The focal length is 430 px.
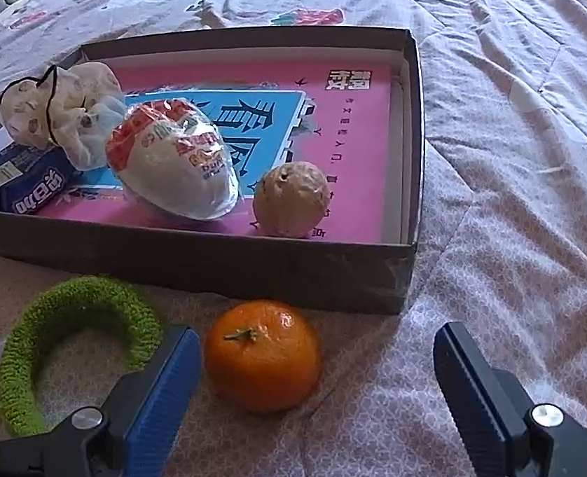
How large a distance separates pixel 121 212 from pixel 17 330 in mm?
87

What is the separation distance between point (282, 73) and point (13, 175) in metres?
0.202

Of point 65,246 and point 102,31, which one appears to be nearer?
point 65,246

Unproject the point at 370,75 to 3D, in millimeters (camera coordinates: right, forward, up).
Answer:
(55, 292, 118)

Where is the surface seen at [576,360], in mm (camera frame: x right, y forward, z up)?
(108, 135, -49)

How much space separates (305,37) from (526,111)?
17.6 centimetres

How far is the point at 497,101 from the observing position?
0.869 ft

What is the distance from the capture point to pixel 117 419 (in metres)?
0.079

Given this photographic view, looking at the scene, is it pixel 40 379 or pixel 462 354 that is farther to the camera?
pixel 40 379

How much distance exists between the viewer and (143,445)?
0.078 m

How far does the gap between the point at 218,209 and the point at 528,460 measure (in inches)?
5.86

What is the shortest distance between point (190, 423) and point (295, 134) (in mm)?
170

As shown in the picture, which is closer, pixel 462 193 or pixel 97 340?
pixel 97 340

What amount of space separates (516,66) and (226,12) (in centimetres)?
30.4

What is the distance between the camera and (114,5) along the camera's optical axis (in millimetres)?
499

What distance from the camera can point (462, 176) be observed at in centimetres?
21.3

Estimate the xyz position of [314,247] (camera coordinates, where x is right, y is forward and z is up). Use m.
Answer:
(0.007, 0.145, -0.003)

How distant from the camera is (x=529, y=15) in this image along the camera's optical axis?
1.244 feet

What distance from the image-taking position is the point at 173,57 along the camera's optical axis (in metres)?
0.340

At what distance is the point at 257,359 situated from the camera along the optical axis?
4.98 inches

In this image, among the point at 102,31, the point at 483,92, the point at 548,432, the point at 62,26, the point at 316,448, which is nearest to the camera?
the point at 548,432

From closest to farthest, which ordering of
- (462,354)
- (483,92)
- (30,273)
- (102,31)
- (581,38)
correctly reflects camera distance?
(462,354) → (30,273) → (483,92) → (581,38) → (102,31)

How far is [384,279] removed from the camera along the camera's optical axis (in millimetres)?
150
